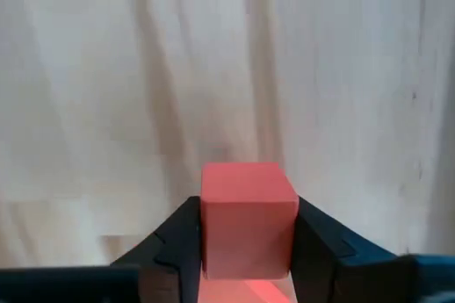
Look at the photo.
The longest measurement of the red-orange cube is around 39 mm.
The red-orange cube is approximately 27 mm in width.
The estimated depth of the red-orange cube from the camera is 82 mm.
